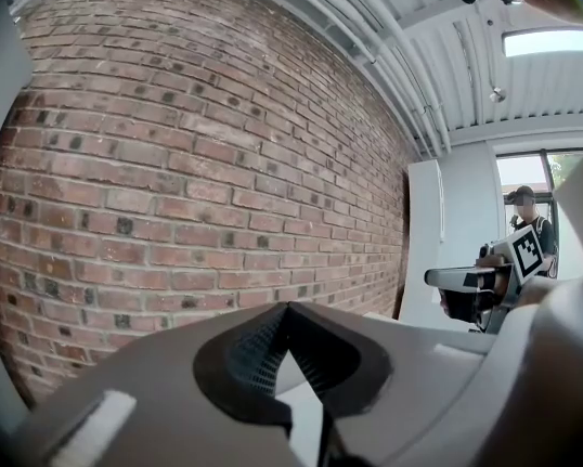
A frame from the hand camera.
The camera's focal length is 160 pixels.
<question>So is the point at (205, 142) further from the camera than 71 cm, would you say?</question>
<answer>no</answer>
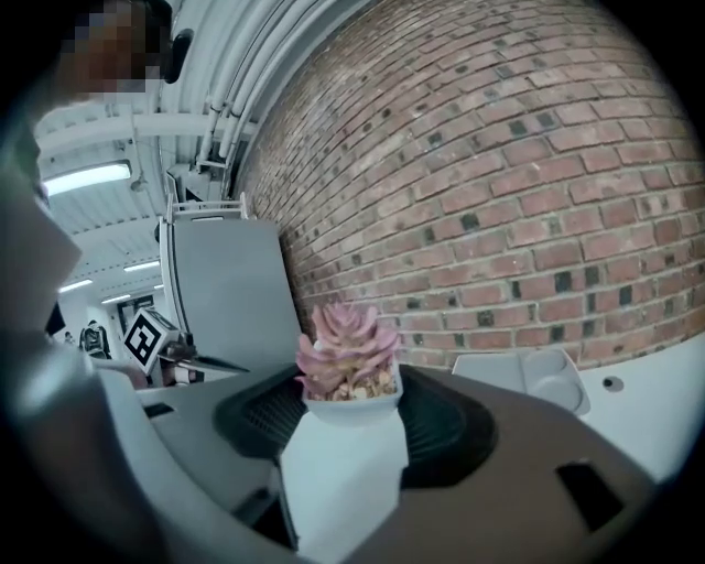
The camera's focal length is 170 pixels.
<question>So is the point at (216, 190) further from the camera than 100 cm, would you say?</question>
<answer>yes</answer>
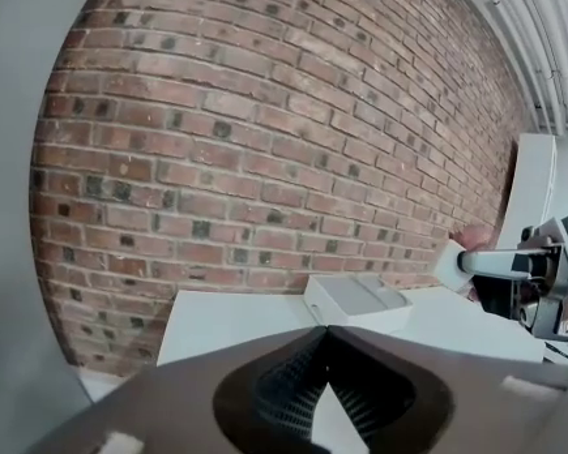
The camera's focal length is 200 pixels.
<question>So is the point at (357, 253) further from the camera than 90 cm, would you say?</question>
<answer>no</answer>
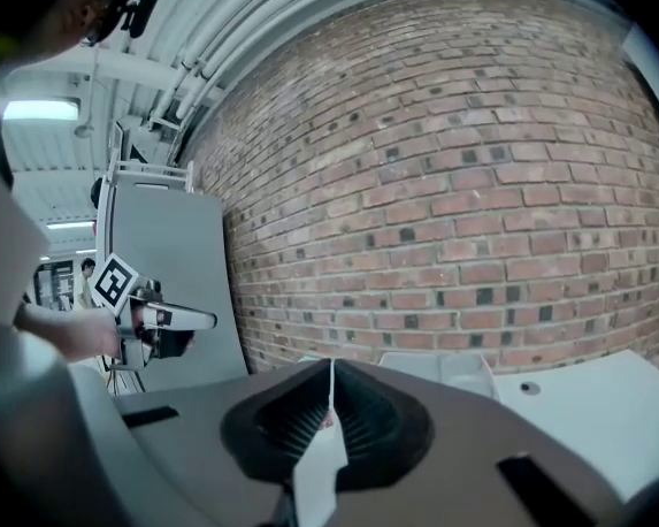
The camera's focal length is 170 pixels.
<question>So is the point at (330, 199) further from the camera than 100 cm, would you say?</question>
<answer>no</answer>
